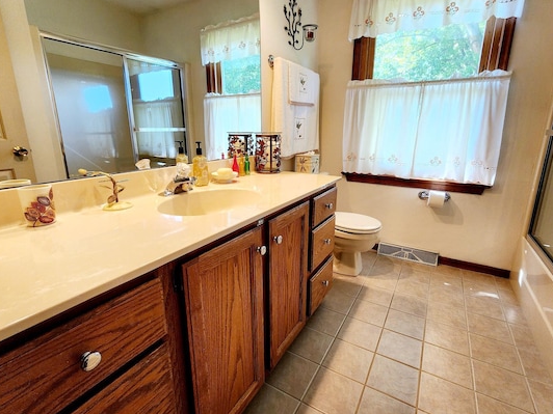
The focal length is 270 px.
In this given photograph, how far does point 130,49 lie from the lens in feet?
3.51

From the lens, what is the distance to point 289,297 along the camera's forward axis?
1.26m

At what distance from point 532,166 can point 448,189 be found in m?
0.51

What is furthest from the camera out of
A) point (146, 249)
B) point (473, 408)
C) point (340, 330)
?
point (340, 330)

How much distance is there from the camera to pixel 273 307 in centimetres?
114

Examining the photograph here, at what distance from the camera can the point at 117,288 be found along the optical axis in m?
0.58

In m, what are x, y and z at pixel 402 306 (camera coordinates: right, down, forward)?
(0.82, 0.64, 1.75)

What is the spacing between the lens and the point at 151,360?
0.65 m

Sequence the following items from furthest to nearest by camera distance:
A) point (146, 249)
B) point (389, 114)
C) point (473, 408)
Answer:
1. point (389, 114)
2. point (473, 408)
3. point (146, 249)

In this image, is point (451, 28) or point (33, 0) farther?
point (451, 28)

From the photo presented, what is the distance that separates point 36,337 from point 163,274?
0.24m

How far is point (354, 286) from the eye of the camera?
1976mm

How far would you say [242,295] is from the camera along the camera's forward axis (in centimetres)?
93

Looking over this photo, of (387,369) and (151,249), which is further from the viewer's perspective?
(387,369)

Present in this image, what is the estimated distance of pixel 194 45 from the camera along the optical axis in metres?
1.32

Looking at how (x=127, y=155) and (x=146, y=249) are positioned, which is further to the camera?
(x=127, y=155)

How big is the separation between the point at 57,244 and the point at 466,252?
2.54m

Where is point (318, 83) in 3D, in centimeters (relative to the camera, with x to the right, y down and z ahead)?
(36, -103, 221)

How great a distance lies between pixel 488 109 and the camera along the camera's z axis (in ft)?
5.75

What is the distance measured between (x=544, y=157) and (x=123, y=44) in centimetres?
244

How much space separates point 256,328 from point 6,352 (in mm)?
720

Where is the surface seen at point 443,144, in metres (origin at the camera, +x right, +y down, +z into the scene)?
(1.25, -0.47, 1.97)

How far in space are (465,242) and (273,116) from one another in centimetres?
179
